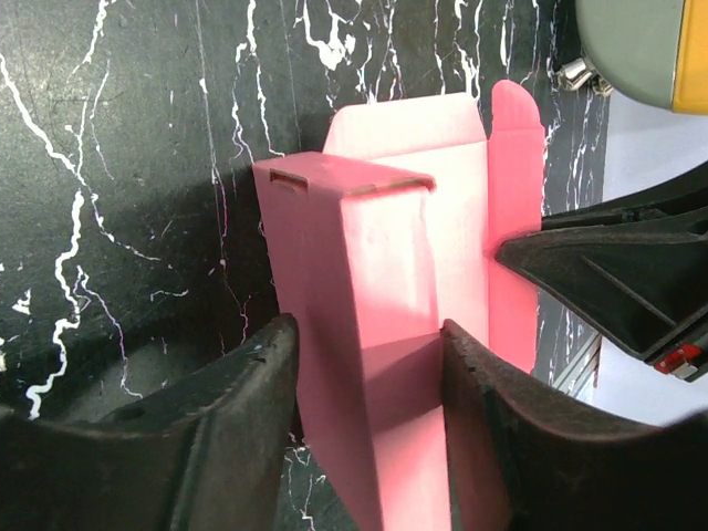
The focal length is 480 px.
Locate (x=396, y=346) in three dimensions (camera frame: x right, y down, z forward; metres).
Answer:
(0.011, 0.021, 0.125)

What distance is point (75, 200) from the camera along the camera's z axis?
13.2 centimetres

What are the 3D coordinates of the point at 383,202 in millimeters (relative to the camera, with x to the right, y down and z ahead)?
(7, -15, 114)

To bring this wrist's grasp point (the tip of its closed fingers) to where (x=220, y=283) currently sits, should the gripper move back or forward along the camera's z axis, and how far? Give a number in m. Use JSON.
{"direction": "forward", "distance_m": 0.022}

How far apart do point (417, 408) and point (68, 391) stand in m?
0.098

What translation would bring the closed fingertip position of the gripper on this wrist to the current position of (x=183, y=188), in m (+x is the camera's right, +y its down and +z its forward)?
(-0.058, -0.044, 0.006)

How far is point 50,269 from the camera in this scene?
12.9cm

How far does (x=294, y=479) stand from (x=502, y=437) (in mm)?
165

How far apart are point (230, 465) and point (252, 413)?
0.015m

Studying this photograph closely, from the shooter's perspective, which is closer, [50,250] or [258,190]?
[50,250]

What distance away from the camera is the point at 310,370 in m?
0.167

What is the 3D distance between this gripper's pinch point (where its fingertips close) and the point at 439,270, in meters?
0.070

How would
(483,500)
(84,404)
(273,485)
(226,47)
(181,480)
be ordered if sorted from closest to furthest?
(181,480) → (483,500) → (273,485) → (84,404) → (226,47)

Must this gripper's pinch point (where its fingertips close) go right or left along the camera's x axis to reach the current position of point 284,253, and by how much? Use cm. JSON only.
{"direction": "left", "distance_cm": 2.7}

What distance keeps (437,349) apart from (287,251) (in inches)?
2.39

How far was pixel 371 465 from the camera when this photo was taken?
13.7 cm

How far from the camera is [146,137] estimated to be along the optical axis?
14.4cm

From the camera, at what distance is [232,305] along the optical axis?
0.176 metres

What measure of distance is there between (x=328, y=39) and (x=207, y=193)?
8.6cm

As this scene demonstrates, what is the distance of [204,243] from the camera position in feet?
0.539

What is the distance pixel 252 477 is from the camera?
9.3 centimetres

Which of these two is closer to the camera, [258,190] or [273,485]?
[273,485]

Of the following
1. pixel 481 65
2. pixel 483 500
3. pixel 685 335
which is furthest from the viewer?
pixel 481 65

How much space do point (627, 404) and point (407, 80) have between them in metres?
0.673

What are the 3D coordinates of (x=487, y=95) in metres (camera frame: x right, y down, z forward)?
(0.090, -0.114, 0.318)

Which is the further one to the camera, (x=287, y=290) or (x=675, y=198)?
(x=675, y=198)

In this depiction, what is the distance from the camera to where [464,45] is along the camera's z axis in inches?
11.26
